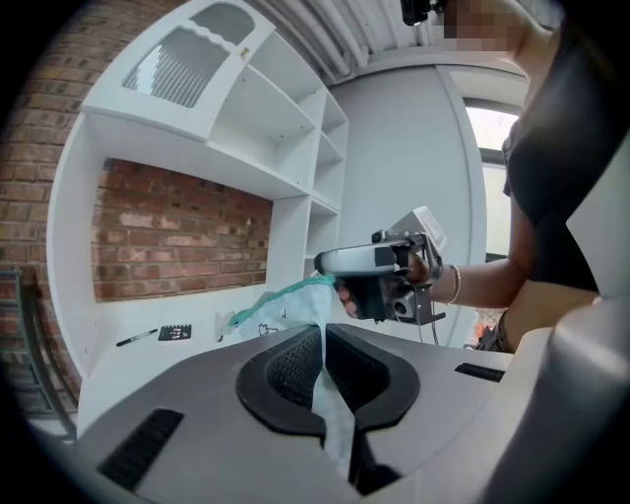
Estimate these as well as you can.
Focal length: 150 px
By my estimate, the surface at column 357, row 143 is 0.88 meters from the camera.
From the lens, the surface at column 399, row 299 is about 0.16 meters away.
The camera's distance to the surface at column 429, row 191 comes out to 0.69 meters.
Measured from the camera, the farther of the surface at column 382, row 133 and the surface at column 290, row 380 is the surface at column 382, row 133.
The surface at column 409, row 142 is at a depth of 0.73 meters.
